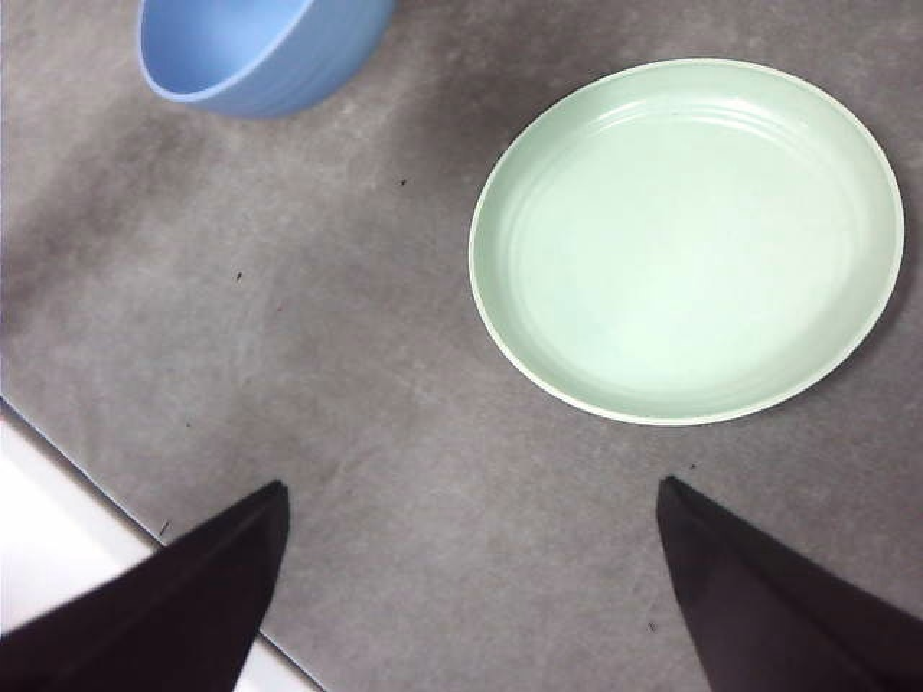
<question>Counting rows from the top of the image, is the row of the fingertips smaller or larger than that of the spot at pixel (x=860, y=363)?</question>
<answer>The row number is larger for the fingertips.</answer>
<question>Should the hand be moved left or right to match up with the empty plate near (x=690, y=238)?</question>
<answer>Pretty sure it's right.</answer>
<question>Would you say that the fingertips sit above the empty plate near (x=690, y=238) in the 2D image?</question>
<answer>No.</answer>
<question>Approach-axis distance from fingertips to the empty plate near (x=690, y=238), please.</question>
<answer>22.7 centimeters more.</answer>
